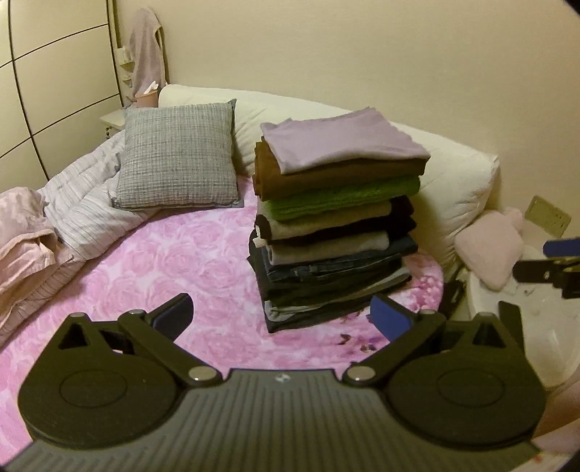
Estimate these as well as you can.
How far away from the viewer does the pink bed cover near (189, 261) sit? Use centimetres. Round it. about 69 cm
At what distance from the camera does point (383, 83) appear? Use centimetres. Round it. about 70 cm
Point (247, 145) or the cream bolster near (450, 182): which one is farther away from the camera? point (247, 145)
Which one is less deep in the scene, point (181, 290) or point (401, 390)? point (401, 390)
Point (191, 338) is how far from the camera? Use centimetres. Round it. about 53 cm
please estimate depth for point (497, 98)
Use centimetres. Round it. about 49 cm
